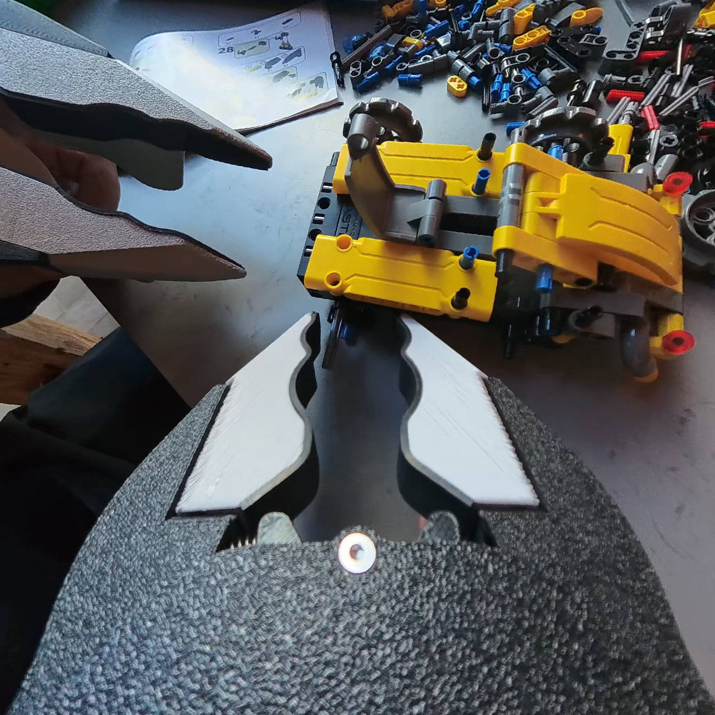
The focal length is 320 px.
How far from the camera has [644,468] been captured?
0.119 m

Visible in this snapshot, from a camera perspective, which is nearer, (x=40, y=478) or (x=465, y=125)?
(x=465, y=125)

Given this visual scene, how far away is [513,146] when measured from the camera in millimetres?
105

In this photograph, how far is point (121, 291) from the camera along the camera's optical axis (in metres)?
0.202

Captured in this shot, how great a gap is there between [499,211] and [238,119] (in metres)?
0.218

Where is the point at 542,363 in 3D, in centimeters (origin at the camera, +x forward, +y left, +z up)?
(13.7, -8.0, -0.2)

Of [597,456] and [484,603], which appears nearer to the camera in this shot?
[484,603]

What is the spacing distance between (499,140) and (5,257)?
0.746 ft

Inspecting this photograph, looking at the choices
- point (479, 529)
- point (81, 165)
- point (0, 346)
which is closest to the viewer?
point (479, 529)

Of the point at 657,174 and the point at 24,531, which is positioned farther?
the point at 24,531

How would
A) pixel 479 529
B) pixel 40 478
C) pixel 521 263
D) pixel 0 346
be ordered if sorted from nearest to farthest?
pixel 479 529 → pixel 521 263 → pixel 40 478 → pixel 0 346

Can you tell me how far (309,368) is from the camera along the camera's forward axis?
4.09 inches

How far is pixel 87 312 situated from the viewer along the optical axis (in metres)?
1.137

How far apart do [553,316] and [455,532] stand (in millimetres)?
88

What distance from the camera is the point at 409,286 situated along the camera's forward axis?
12.0 centimetres

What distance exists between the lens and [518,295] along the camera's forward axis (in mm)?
117

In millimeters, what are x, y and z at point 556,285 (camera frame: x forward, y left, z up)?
(112, -70, 26)

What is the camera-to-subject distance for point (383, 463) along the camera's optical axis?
13.9cm

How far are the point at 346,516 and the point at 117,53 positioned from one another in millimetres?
446

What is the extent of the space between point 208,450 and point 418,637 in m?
0.054

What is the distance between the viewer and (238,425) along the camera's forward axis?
0.264 ft

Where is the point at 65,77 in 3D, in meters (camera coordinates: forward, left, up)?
(0.115, 0.107, 0.103)

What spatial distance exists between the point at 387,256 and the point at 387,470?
3.49 inches
